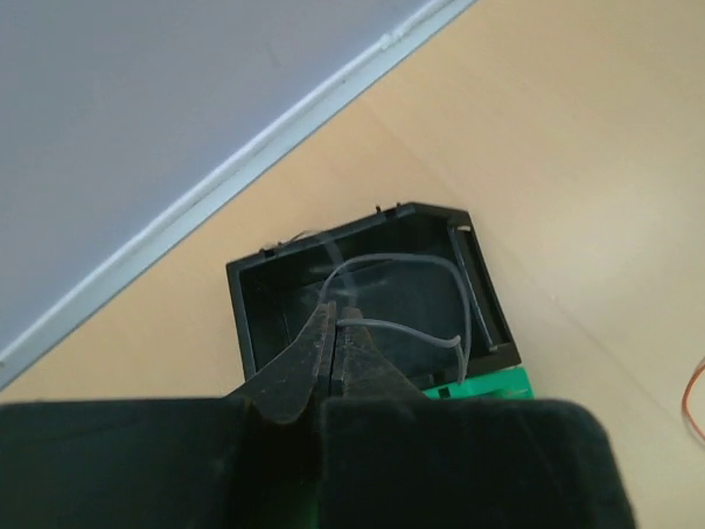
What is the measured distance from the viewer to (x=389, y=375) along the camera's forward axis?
0.088 m

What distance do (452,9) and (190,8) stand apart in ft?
0.817

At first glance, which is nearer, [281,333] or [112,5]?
[112,5]

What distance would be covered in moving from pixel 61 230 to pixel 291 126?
21.9cm

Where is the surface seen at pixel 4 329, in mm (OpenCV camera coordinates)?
(-326, 61, 427)

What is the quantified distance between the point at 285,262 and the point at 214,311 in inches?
4.36

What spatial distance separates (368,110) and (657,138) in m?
0.242

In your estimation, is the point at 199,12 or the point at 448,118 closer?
the point at 199,12

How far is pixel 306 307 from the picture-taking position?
1.257ft

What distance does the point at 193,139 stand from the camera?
1.291ft

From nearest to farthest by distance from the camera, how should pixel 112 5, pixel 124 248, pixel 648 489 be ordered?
pixel 112 5
pixel 648 489
pixel 124 248

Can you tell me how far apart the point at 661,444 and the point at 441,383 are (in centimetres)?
17.1

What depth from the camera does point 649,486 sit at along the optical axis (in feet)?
0.999

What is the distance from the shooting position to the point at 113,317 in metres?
0.424

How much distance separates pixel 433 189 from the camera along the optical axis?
1.275 ft

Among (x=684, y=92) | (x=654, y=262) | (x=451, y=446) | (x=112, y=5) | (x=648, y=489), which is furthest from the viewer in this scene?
(x=684, y=92)

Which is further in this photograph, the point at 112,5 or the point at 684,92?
the point at 684,92

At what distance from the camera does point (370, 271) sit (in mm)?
379

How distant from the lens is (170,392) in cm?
39.4

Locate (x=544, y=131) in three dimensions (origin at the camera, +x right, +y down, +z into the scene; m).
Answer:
(0.162, -0.112, 0.380)

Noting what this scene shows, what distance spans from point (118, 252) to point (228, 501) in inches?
18.09

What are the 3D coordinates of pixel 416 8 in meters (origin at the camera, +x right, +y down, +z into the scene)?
(0.061, -0.245, 0.434)

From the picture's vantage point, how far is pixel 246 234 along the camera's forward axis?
0.416m
